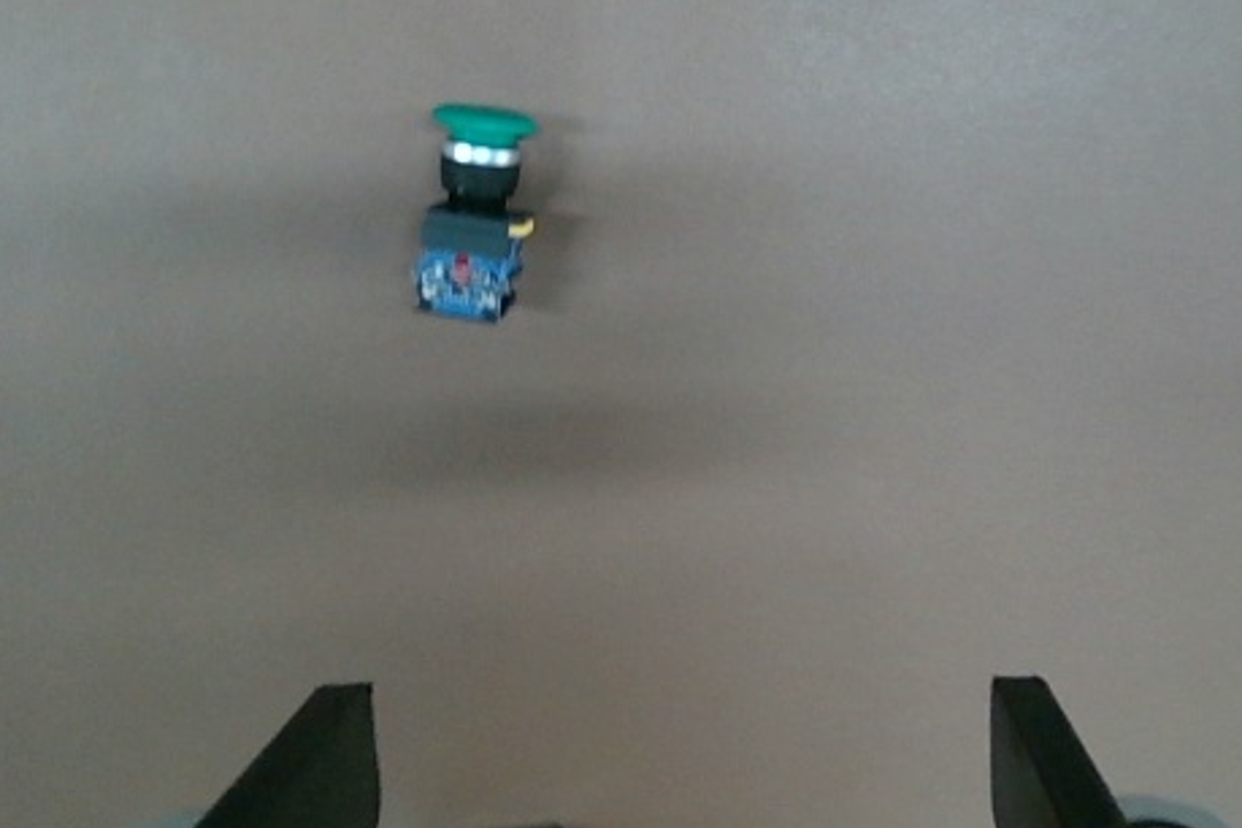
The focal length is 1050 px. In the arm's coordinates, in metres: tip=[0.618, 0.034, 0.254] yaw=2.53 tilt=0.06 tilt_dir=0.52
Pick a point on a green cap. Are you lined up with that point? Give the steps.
Green cap: at (485, 125)
Spot straight below the gripper: (738, 352)
Offset right in the picture: about -0.090 m
Offset up in the picture: about 0.091 m
Picture right, in the arm's axes = (cos(yaw), sin(yaw)) = (cos(2.53), sin(2.53)) = (-0.819, 0.574)
Picture up, in the arm's axes = (-sin(yaw), cos(yaw)) = (-0.574, -0.819)
Move = offset right * picture right + offset up * picture up = -0.090 * (-0.819, 0.574) + 0.091 * (-0.574, -0.819) = (0.021, -0.126) m
New position = tip + move = (0.618, 0.034) + (0.021, -0.126) = (0.639, -0.092) m
Distance to move = sqrt(0.021^2 + (-0.126)^2) = 0.128 m
Lined up (within 0.02 m)? 0.128 >= 0.02, so no
